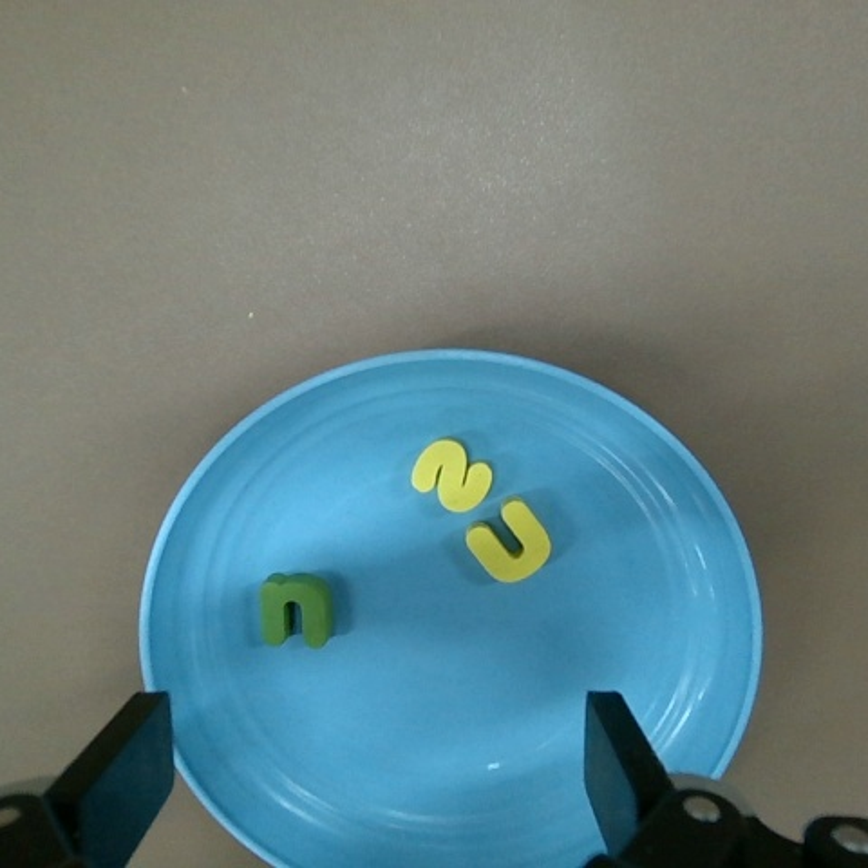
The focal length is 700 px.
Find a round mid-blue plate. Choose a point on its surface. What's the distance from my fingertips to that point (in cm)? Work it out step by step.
Where the fingertips would meet: at (381, 706), depth: about 16.4 cm
Round mid-blue plate: at (413, 742), depth: about 24.8 cm
Ahead = object depth - fingertip depth = 24.8 - 16.4 = 8.4 cm
Right of the fingertips: about 0.6 cm
Down from the fingertips: about 4.4 cm
Distance = sqrt(ahead^2 + right^2 + down^2) = sqrt(8.4^2 + 0.6^2 + 4.4^2) = 9.5 cm
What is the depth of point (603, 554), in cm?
23.0
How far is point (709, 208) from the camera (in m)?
0.213
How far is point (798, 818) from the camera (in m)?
0.257
